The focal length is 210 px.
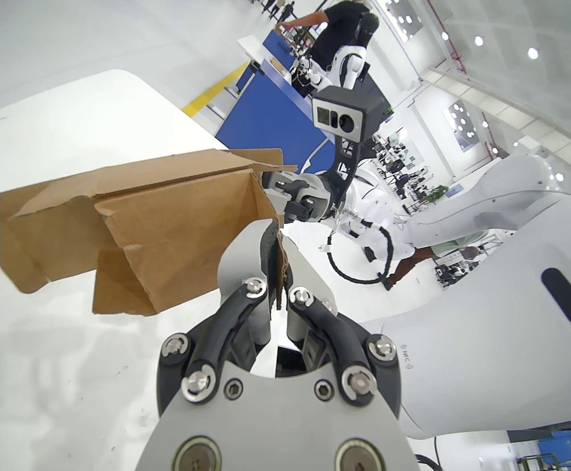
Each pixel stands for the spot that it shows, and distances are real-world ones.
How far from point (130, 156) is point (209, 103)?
7.107ft

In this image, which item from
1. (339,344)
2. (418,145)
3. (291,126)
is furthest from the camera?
(418,145)

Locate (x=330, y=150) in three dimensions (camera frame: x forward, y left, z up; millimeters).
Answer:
(1150, -288, 492)

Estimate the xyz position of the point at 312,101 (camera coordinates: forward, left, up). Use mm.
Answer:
(211, -35, 141)

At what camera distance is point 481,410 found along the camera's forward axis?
25.8 cm

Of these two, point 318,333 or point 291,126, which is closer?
point 318,333

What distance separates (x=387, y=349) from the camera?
0.231 ft

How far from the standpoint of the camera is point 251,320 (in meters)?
0.084

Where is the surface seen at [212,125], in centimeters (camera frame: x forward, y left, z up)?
(199.2, 61.9, 110.1)

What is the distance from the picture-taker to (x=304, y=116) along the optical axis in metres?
1.033

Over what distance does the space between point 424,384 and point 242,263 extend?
38.8 cm

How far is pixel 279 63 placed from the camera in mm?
2111

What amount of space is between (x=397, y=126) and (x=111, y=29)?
637.5 centimetres

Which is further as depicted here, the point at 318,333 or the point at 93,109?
the point at 93,109

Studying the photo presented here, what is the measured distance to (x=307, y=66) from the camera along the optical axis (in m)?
1.878

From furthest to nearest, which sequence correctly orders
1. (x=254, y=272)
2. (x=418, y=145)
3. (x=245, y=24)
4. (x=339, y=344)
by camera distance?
1. (x=418, y=145)
2. (x=245, y=24)
3. (x=254, y=272)
4. (x=339, y=344)

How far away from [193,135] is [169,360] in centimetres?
61.8

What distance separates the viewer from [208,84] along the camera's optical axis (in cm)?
229.1

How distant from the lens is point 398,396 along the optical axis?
5.9 cm

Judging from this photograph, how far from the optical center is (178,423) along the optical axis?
0.165 feet

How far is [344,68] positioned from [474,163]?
19.606 ft

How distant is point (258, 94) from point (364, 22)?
1.674m

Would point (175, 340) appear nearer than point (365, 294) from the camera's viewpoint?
Yes
